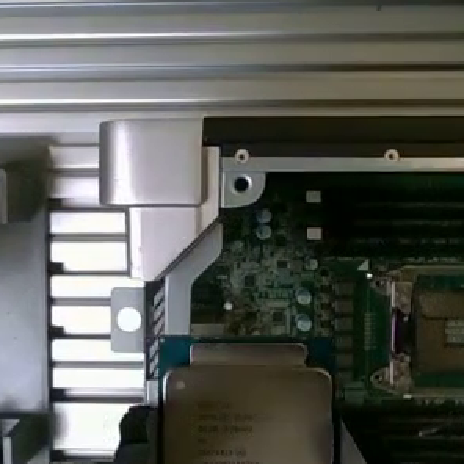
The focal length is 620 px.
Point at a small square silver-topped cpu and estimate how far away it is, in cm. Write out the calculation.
Pixel: (246, 428)
Endpoints: (163, 440), (333, 440)
Size in the image = 333 − 163 = 170 px
Actual size ≈ 3.8 cm
Distance = focal length × actual size / size in the image = 620 × 3.8 / 170 = 13.9 cm
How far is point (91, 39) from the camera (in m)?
0.375
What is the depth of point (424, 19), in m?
0.376
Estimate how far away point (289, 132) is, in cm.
20.8
